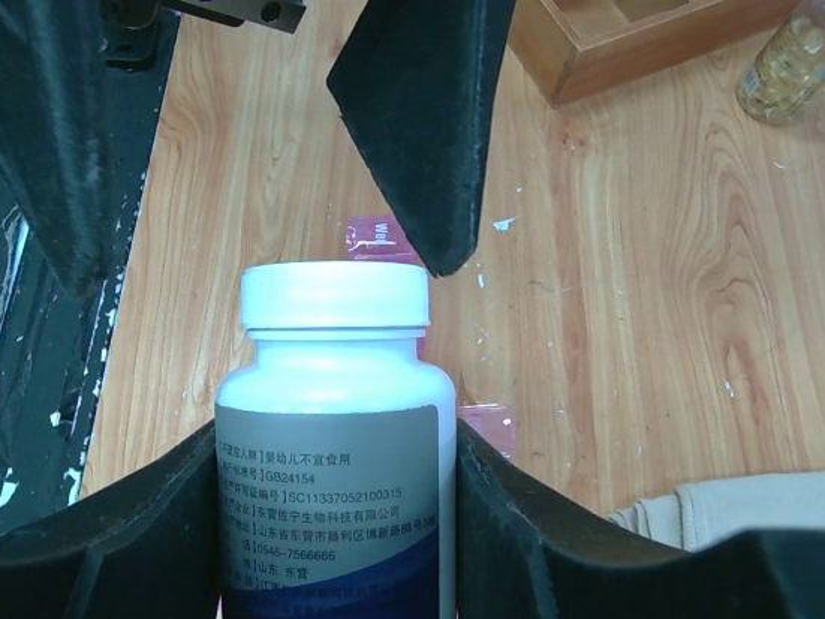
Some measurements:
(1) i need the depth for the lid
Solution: 10.4 centimeters.
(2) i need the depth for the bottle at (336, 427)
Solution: 9.9 centimeters.
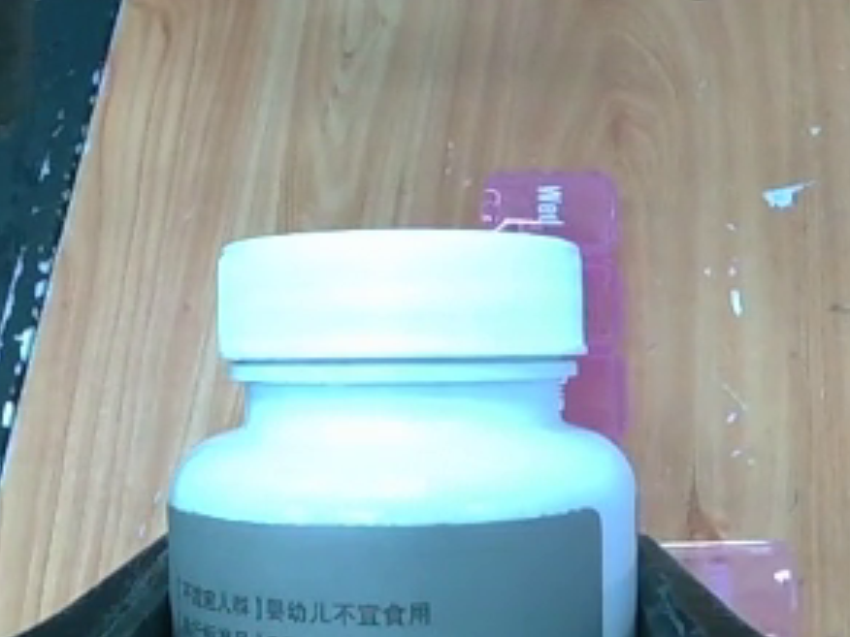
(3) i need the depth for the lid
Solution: 10.3 centimeters.
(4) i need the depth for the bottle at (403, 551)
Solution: 9.9 centimeters.
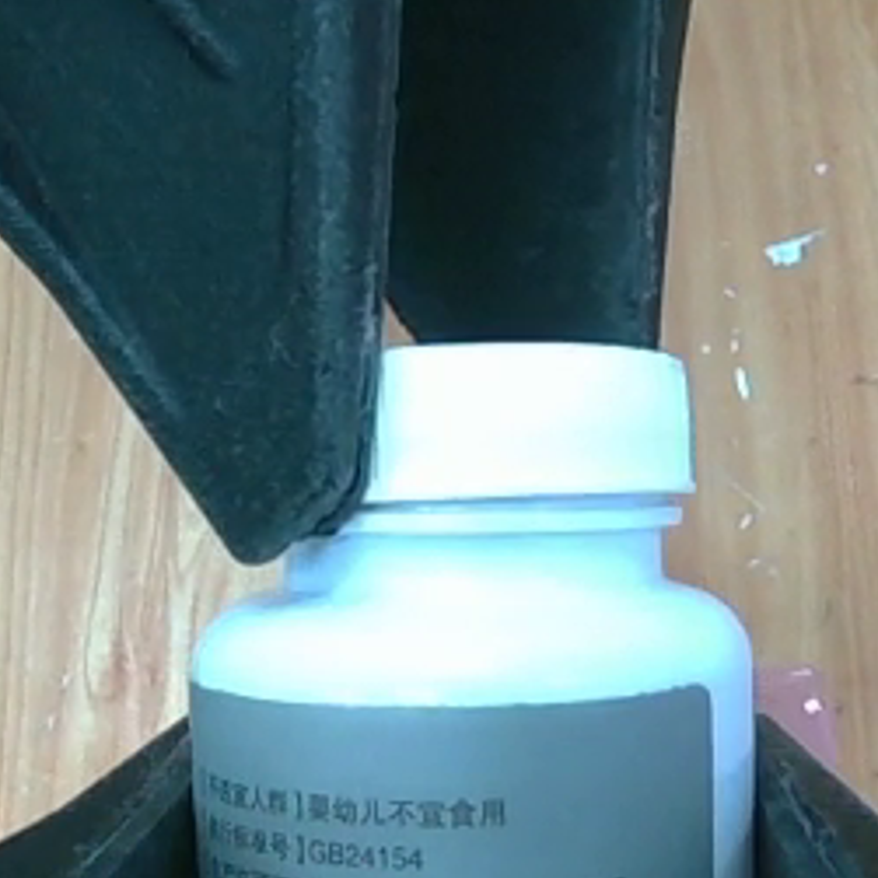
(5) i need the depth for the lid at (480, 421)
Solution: 10.3 centimeters.
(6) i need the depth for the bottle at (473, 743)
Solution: 9.9 centimeters.
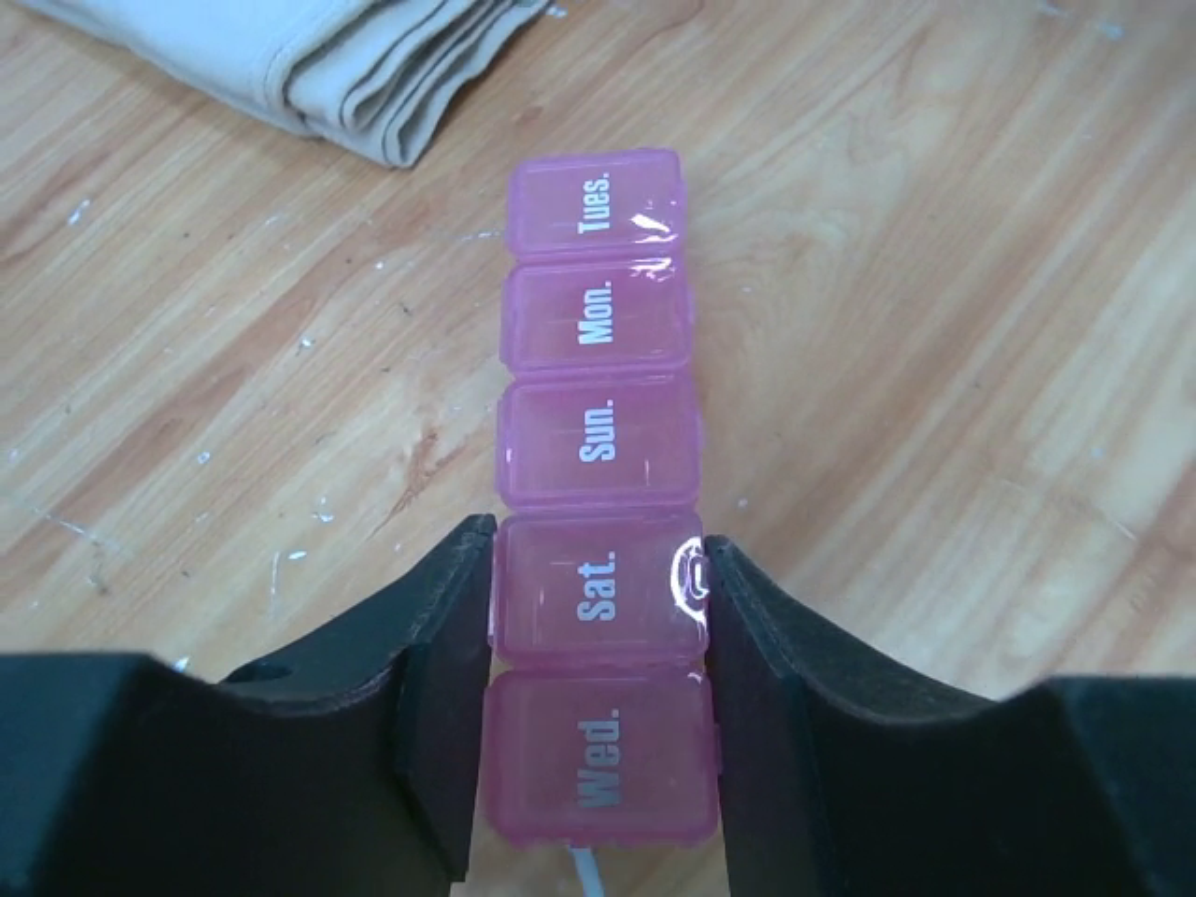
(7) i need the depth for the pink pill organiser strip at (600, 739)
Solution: 12.0 centimeters.
